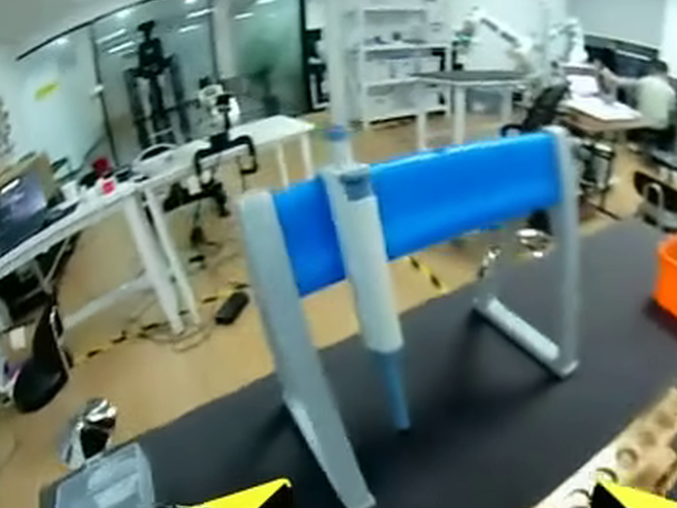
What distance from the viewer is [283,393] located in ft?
1.39

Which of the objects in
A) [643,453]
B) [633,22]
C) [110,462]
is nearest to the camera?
[643,453]

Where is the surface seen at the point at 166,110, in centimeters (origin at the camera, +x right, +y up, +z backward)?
(-128.7, 107.2, -267.2)

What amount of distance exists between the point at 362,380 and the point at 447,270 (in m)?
1.58

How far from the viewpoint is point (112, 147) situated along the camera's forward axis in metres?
4.79

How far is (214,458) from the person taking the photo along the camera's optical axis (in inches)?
15.47

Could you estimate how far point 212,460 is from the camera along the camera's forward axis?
39.1cm

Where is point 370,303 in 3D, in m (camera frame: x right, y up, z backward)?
(0.020, -0.031, -0.255)

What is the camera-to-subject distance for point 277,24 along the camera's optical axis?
16.726 feet

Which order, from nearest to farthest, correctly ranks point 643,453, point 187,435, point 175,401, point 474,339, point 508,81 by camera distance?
point 643,453
point 187,435
point 474,339
point 175,401
point 508,81

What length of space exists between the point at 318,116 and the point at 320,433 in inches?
219.66

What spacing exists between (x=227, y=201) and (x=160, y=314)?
1286 mm

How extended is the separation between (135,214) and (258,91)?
14.520ft

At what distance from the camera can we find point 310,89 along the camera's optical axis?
5.66 metres

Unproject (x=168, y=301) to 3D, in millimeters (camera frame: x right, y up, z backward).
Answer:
(-802, -179, -1787)

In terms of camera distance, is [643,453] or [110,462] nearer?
[643,453]

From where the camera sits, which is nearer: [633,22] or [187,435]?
[187,435]

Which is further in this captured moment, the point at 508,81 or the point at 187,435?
the point at 508,81

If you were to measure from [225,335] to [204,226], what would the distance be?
1.34 meters

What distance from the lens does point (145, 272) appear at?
2.49 meters

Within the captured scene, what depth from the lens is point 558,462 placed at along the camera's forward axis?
12.49 inches

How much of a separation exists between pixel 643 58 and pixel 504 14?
75.80 inches

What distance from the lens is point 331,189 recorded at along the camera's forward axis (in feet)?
0.79
